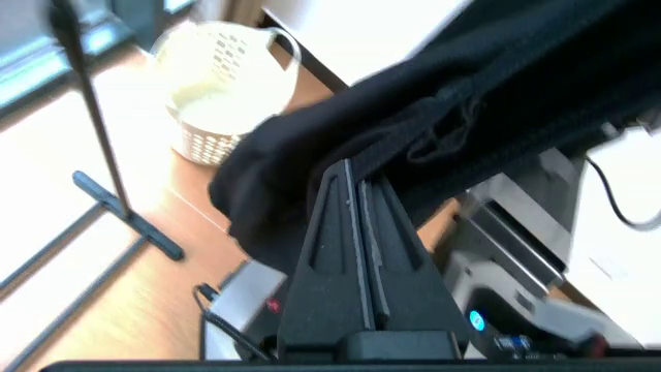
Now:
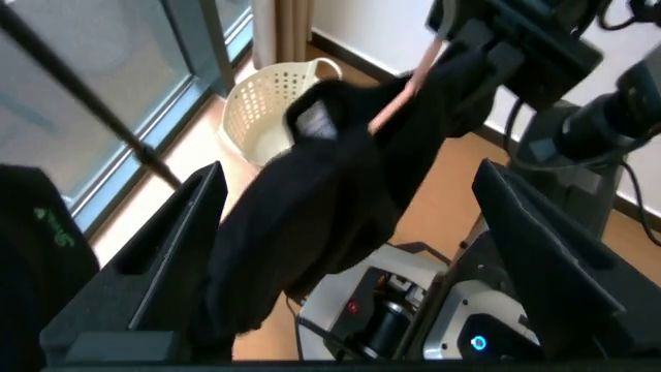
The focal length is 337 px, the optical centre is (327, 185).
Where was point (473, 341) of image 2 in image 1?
[473, 320]
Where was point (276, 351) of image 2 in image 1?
[164, 358]
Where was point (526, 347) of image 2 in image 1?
[522, 326]
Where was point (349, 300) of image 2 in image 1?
[270, 297]
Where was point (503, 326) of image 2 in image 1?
[501, 301]
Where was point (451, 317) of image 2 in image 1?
[454, 287]
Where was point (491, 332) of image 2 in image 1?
[489, 307]
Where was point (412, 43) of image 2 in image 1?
[363, 49]
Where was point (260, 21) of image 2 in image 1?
out of view
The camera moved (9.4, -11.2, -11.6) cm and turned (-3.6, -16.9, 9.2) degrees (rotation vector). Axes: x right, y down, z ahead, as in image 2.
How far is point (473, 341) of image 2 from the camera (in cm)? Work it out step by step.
Match in image 1: (473, 320)
Lens distortion: small
Without the rotation = (473, 320) rotated by (3.6, 16.9, -9.2) degrees = (631, 283)
Shift in x = 631 - 473 = 158 px
Pixels from centre = 631 - 327 = 304 px
Depth = (focal length * move right - pixels from centre * move ahead) / shift = (337 * 9.4 - 304 * (-11.6)) / 158 = (3167.8 - (-3526.4)) / 158 = 6694.2 / 158 = 42.4 cm
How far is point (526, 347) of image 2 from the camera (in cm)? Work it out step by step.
Match in image 1: (522, 326)
Lens distortion: small
Without the rotation = (522, 326) rotated by (3.6, 16.9, -9.2) degrees = (706, 287)
Shift in x = 706 - 526 = 180 px
Pixels from centre = 706 - 327 = 379 px
Depth = (focal length * move right - pixels from centre * move ahead) / shift = (337 * 9.4 - 379 * (-11.6)) / 180 = (3167.8 - (-4396.4)) / 180 = 7564.2 / 180 = 42.0 cm
